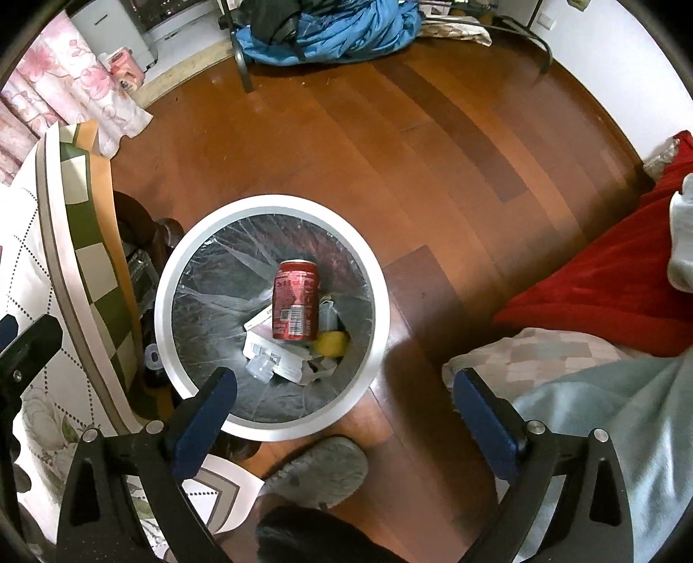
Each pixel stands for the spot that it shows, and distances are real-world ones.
A straight line from the point at (396, 341) to the point at (528, 384) would be 33 centimeters long.
The distance between the lens and the point at (238, 418) is 23 centimeters.
Weighing the point at (221, 111) against the point at (396, 341) for camera distance, the nearer is the point at (396, 341).
The point at (528, 384) has a depth from the camera of 16 centimeters.
From the lens, the point at (160, 100) is about 66 centimeters away.
Subtracting the depth of the point at (255, 399) from that of the point at (149, 206) gives 28 centimeters.
